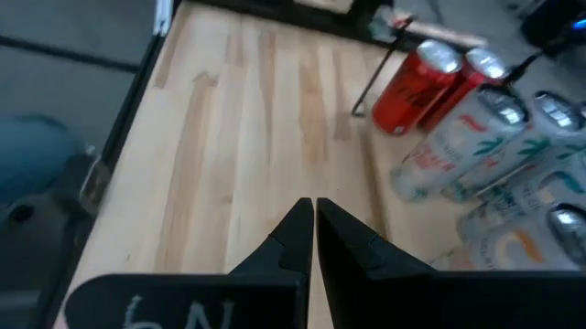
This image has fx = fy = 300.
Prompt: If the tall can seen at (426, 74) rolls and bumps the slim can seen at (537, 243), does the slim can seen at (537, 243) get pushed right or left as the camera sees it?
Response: right

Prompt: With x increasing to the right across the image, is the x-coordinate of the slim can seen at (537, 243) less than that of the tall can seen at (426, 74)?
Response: no

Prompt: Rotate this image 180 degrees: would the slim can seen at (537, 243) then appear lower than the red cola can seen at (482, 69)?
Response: no

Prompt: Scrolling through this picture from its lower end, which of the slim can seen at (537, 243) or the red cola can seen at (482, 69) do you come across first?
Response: the slim can

